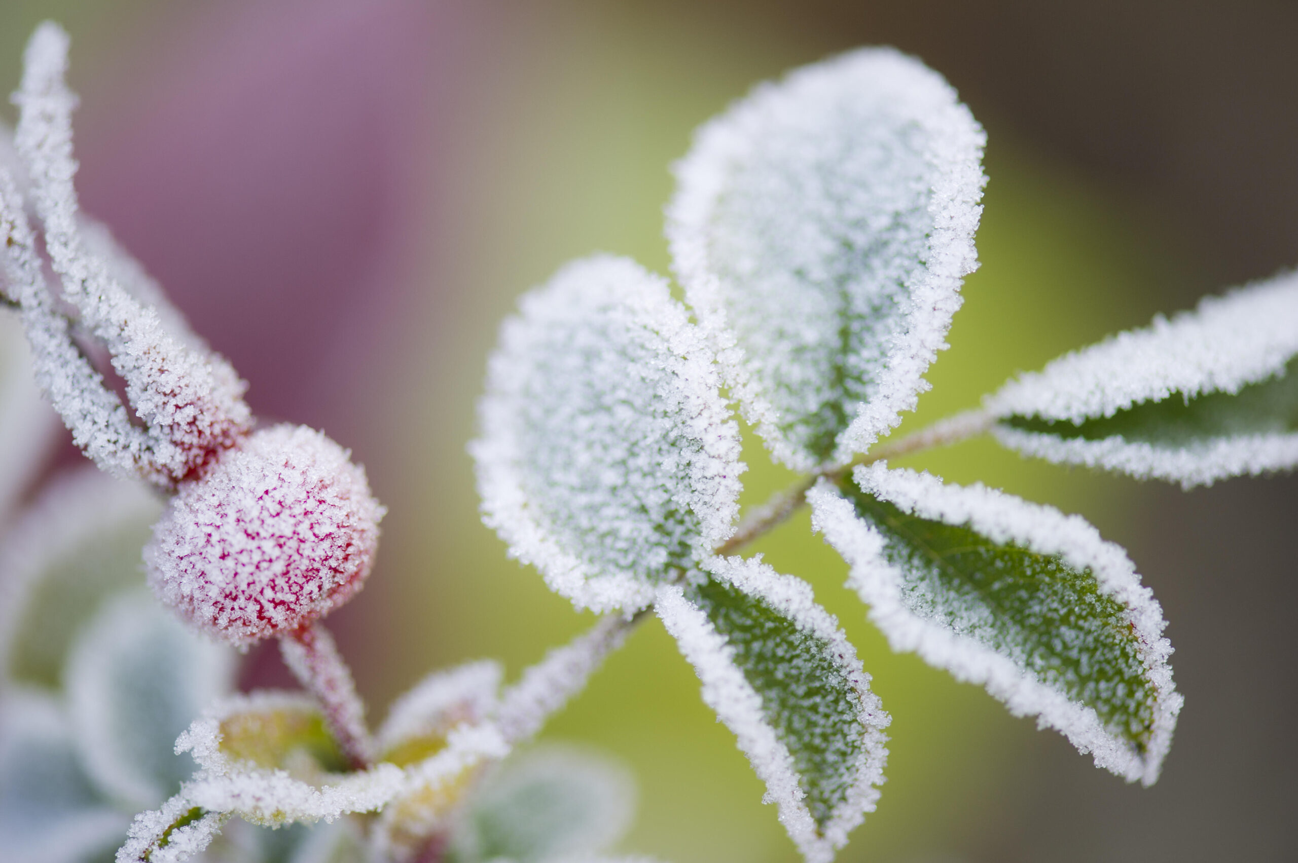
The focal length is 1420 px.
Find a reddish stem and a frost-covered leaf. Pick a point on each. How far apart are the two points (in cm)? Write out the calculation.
Reddish stem: pixel (330, 688), depth ≈ 5.8 cm
Frost-covered leaf: pixel (831, 243), depth ≈ 5.9 cm
Difference across the image ≈ 2.7 cm
Depth difference = 5.9 − 5.8 = 0.1 cm
Distance = √(difference across the image² + depth difference²) = √(2.7² + 0.1²) = 2.7 cm
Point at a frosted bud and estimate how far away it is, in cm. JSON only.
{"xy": [266, 537], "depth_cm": 5.3}
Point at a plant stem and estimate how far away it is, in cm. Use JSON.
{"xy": [617, 628], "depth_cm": 5.8}
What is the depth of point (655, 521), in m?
0.056
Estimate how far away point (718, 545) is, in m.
0.056
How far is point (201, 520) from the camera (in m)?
0.053
